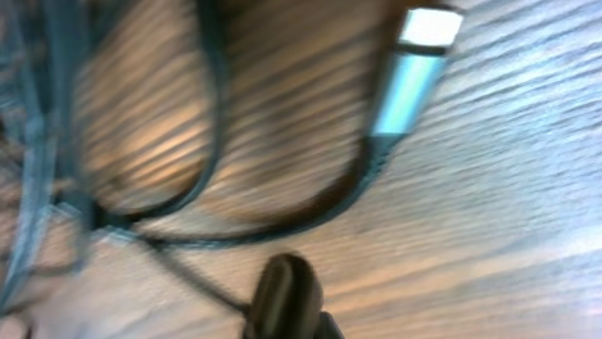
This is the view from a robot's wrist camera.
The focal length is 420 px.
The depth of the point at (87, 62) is 10 centimeters.
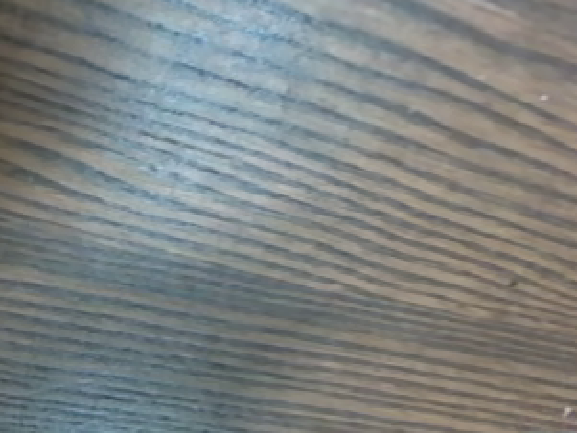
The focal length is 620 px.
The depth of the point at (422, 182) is 16 centimeters.
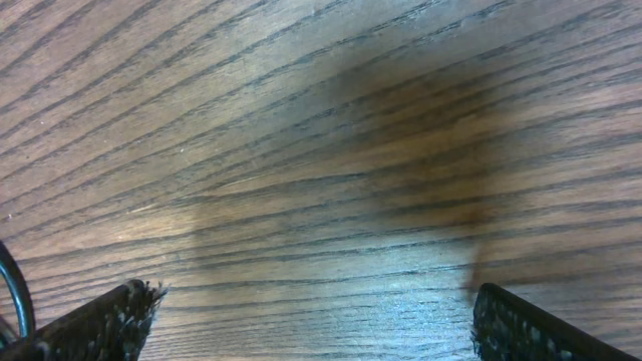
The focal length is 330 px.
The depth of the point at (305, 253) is 11 centimeters.
